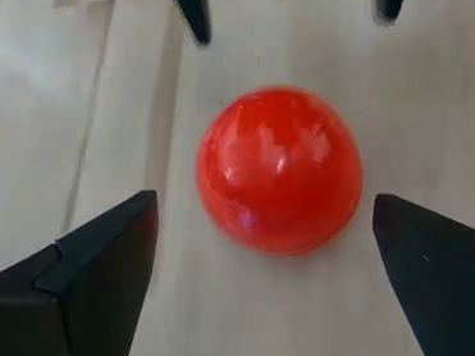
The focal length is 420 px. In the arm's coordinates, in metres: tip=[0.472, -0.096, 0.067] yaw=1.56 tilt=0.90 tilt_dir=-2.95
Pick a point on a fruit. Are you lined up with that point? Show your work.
Fruit: pixel (279, 170)
Going straight down, the gripper lands at: (275, 224)
Gap right in the picture ≈ 0.003 m
Gap up in the picture ≈ 0.014 m
Picture right, in the arm's axes = (cos(yaw), sin(yaw)) = (cos(1.56), sin(1.56)) = (0.011, 1.000)
Picture up, in the arm's axes = (-sin(yaw), cos(yaw)) = (-1.000, 0.011)
Move = gap right * picture right + gap up * picture up = 0.003 * (0.011, 1.000) + 0.014 * (-1.000, 0.011) = (-0.014, 0.003) m
New position = tip + move = (0.472, -0.096) + (-0.014, 0.003) = (0.458, -0.093) m
Distance to move = sqrt((-0.014)^2 + 0.003^2) = 0.014 m
Lined up (within 0.02 m)? 0.014 < 0.02, so yes
